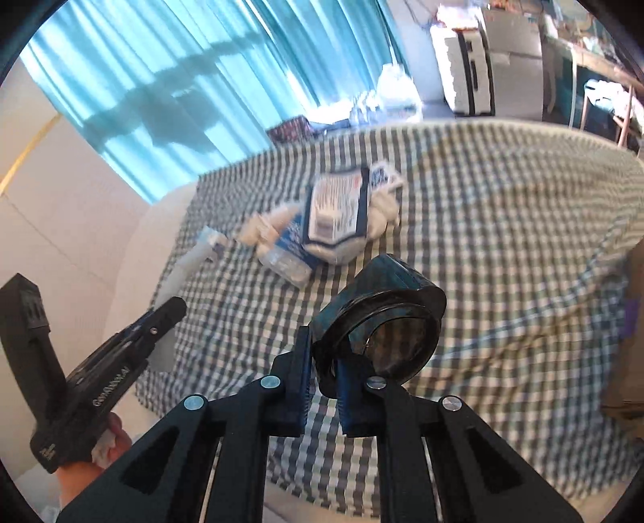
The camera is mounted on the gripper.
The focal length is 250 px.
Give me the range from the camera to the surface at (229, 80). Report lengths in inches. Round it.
The surface at (229, 80) sits about 40 inches away.

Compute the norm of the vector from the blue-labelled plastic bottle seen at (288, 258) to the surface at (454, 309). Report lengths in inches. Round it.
approx 8 inches

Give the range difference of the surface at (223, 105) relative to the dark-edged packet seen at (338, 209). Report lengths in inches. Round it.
I'd say 30 inches.

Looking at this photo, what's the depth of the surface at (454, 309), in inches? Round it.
Depth: 9 inches.

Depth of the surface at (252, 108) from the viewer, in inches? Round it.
The surface at (252, 108) sits about 50 inches away.

